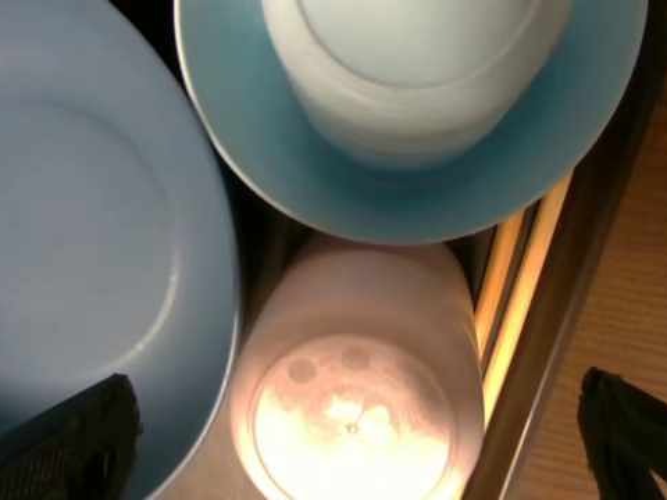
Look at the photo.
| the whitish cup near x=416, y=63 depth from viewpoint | 0.081 meters |
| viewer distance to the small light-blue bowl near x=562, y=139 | 0.118 meters |
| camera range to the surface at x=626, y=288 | 0.166 meters |
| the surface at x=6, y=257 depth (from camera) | 0.195 meters |
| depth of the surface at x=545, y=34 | 0.077 meters |
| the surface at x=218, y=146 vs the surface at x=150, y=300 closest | the surface at x=218, y=146 |
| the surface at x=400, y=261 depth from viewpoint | 0.129 meters |
